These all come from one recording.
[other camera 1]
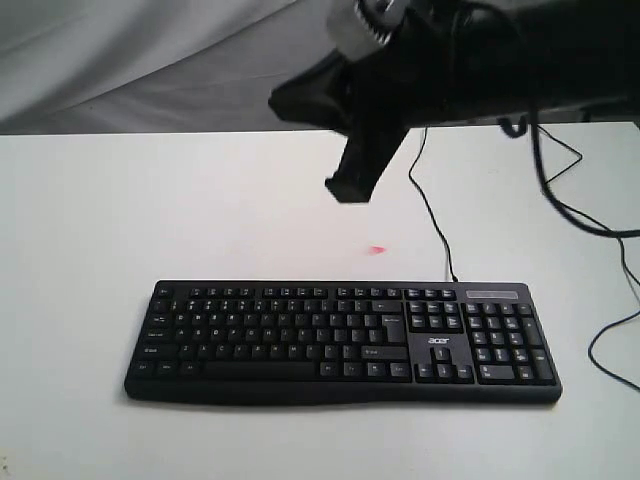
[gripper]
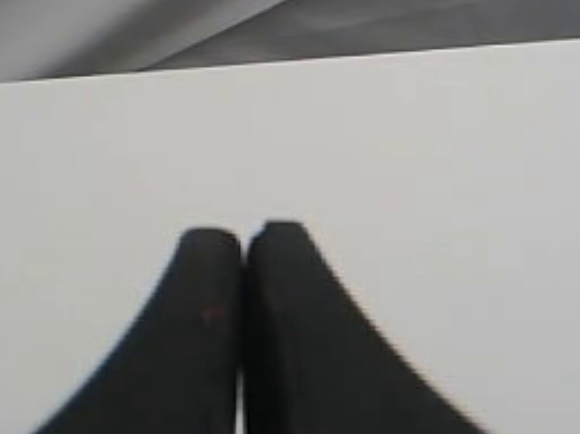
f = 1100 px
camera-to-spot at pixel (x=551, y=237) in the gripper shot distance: 47.1 centimeters
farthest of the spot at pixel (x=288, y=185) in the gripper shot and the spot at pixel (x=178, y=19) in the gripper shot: the spot at pixel (x=178, y=19) in the gripper shot
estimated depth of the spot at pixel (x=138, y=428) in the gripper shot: 7.8 centimeters
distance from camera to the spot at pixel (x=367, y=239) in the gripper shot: 48.4 centimeters
